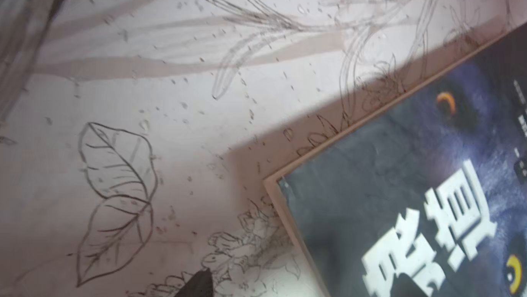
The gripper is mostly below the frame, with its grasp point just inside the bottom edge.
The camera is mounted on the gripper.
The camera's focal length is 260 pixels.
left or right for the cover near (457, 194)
right
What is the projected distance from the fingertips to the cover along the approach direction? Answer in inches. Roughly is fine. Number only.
2
